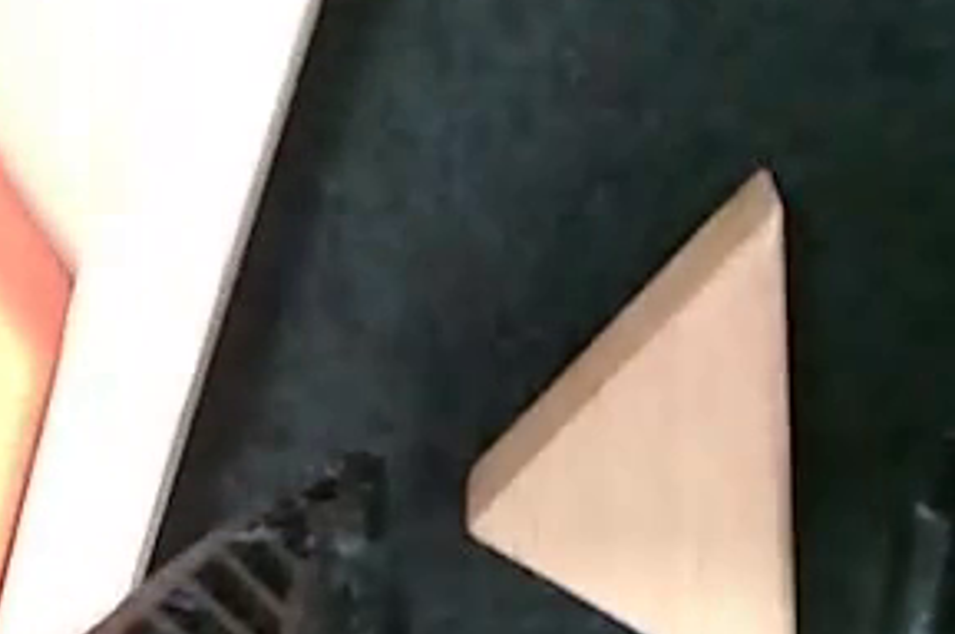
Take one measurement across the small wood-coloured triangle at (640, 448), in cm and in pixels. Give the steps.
True size: about 2.6 cm
Opposite edges: (485, 453), (792, 445)
Size in the image = sqrt((792 - 485)^2 + (453 - 445)^2) = 307 px
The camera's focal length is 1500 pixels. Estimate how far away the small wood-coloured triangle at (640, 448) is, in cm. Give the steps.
Depth = focal length * true size / size in the image = 1500 * 2.6 / 307 = 12.7 cm
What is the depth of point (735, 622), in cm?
13.2
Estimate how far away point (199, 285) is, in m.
0.115
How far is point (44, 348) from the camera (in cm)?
11.8
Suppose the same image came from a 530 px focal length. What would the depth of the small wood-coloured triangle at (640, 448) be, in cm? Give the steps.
Depth = focal length * true size / size in the image = 530 * 2.6 / 307 = 4.5 cm
